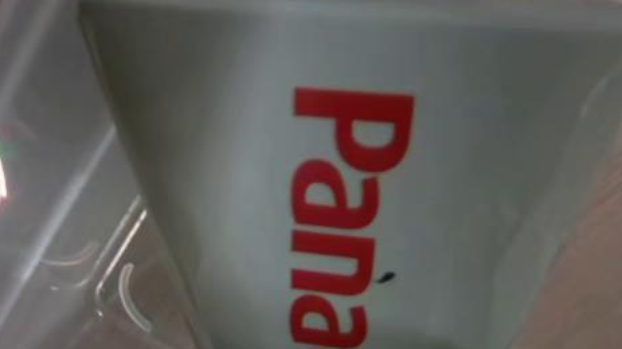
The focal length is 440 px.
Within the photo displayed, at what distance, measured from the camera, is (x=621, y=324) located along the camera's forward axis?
16.9cm

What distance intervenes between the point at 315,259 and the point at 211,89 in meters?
0.024

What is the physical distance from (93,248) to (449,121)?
16.9cm

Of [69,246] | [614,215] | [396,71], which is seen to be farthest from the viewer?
[69,246]

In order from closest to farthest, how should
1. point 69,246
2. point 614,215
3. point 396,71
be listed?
point 396,71
point 614,215
point 69,246

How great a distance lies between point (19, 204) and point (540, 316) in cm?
21.3

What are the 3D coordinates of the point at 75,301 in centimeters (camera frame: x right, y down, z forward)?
(-9.8, 5.3, 18.7)

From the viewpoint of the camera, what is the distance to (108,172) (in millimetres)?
168

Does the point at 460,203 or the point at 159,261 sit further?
the point at 159,261

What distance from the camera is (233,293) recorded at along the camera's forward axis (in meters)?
0.060

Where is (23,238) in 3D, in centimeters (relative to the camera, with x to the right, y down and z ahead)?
(-11.4, 2.6, 18.0)

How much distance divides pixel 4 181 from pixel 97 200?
36 mm

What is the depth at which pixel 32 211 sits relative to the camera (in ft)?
0.577

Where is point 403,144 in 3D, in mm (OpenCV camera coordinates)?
(11, -3, 50)

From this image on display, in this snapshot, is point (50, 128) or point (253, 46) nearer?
point (253, 46)

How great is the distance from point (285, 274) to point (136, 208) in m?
0.130

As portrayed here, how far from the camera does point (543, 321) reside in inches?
6.75

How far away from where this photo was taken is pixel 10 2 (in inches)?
5.99

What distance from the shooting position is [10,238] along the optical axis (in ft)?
0.592

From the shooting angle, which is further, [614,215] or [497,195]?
[614,215]

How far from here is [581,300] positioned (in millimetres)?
167

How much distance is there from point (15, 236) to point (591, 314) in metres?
0.235

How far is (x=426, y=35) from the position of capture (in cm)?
4.5
